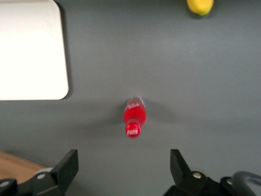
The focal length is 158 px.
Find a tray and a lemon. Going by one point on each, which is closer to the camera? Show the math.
Tray: pixel (32, 53), depth ≈ 43.5 cm
Lemon: pixel (200, 6), depth ≈ 35.0 cm
Comparison: 35.0 < 43.5
Answer: lemon
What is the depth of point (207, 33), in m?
0.407
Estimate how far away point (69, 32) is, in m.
0.421
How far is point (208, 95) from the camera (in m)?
0.436
